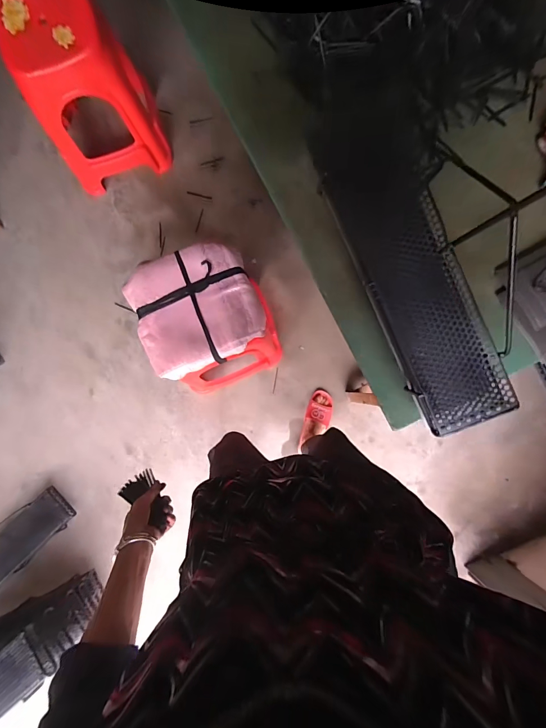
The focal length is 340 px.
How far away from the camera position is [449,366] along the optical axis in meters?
0.633

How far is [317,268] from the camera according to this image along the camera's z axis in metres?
0.777

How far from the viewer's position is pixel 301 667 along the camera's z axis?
17.7cm

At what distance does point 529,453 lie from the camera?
4.394ft

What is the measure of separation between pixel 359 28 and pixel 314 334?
81.5 cm

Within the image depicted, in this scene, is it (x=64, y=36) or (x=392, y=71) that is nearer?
(x=392, y=71)

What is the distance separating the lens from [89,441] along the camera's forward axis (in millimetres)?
1340

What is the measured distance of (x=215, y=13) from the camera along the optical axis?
2.700ft

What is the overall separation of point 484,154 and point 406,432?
0.910 m

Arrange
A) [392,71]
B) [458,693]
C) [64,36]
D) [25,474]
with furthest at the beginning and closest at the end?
[25,474] → [64,36] → [392,71] → [458,693]

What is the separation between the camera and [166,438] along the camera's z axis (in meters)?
1.339

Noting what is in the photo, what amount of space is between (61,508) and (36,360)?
1.935ft

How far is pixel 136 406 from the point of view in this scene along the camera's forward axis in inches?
51.96

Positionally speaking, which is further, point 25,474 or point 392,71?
point 25,474

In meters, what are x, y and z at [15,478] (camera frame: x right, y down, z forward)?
(-1.052, 0.469, 1.316)

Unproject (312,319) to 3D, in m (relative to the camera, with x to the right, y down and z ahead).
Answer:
(0.145, -0.164, 1.310)

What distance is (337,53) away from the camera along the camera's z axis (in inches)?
30.71

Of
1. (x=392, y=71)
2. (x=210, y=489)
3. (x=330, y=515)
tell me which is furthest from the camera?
(x=392, y=71)

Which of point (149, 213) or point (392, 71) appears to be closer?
point (392, 71)

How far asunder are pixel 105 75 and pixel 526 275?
1.246m

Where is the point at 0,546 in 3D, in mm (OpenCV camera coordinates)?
(-1053, 705, 1229)

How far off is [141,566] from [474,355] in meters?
0.655

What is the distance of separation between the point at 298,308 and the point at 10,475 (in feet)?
4.407
